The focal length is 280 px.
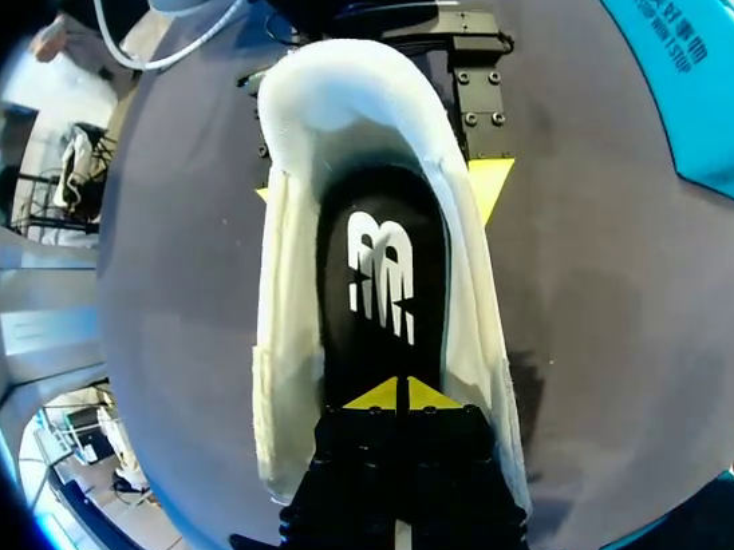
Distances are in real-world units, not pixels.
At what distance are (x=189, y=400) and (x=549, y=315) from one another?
0.298m

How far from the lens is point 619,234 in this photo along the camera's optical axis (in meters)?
0.129

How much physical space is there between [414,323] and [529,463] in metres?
0.148

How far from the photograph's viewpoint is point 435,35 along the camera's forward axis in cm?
8.5

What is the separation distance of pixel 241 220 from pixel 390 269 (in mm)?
128

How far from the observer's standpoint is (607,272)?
132 millimetres

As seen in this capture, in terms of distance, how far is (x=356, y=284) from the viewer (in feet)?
0.390

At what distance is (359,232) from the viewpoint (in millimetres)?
118

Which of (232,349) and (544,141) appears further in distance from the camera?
(232,349)

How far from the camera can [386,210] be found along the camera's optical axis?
115 mm

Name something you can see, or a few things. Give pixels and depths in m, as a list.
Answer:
- insole [389, 283]: 0.117 m

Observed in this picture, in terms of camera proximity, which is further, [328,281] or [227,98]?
[227,98]

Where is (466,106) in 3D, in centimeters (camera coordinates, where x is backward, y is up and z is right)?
(-9.8, 7.2, 4.0)

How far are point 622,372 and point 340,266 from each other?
200 mm

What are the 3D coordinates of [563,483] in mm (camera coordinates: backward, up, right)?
(-133, -167, 146)

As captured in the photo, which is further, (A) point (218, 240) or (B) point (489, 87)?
(A) point (218, 240)

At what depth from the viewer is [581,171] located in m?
0.135

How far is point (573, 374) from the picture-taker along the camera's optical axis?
13.7cm
